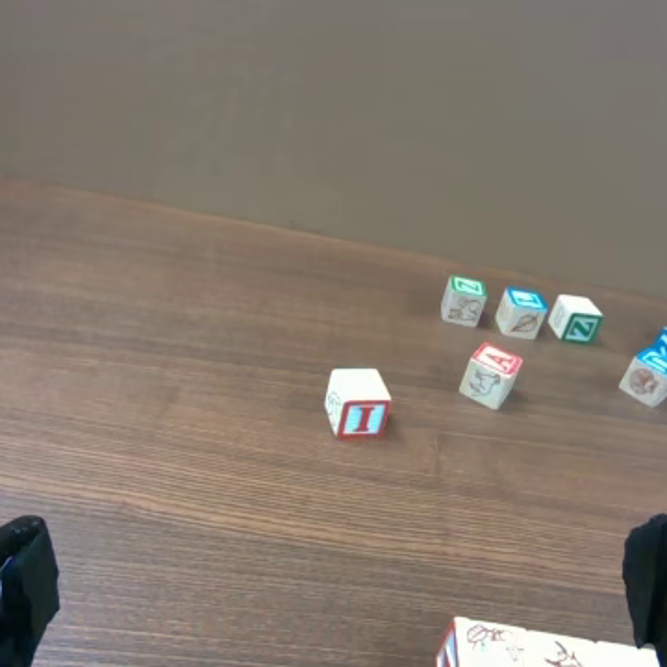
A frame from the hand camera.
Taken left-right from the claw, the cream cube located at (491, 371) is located nine centimetres to the right.
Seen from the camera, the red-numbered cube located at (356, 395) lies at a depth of thirty-five centimetres.
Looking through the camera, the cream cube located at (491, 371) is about forty-one centimetres away.
